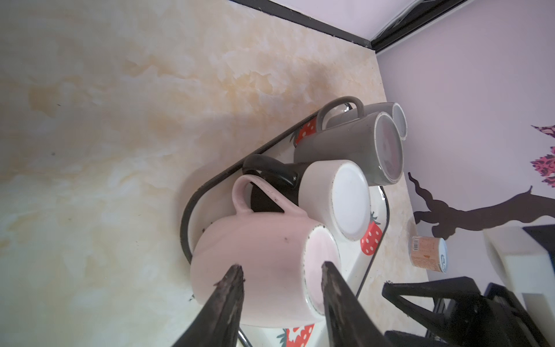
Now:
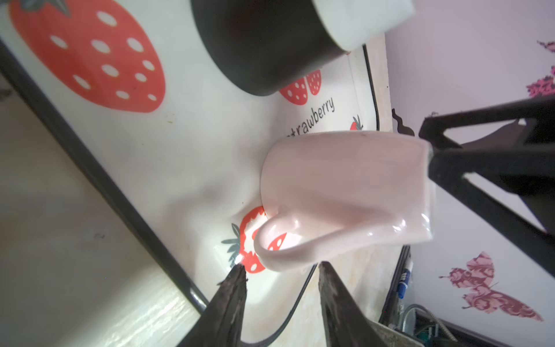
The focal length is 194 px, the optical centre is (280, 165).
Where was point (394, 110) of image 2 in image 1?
[410, 174]
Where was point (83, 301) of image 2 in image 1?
out of view
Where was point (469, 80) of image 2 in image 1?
[475, 153]
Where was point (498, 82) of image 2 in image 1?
[503, 156]
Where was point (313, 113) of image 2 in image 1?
hidden
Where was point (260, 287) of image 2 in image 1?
out of view
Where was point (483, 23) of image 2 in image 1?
[479, 108]
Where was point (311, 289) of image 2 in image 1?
out of view
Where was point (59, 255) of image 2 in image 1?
out of view
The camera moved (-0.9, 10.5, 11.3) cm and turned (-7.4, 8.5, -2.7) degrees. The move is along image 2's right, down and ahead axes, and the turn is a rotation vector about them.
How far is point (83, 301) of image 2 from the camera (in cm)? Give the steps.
Same point in image 1: out of view, so can't triangulate
Estimated depth: about 8.1 cm
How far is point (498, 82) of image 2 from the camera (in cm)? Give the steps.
Same point in image 1: (503, 156)
Lens distortion: small, but non-square pixels can throw off triangulation
Estimated depth: about 40.8 cm
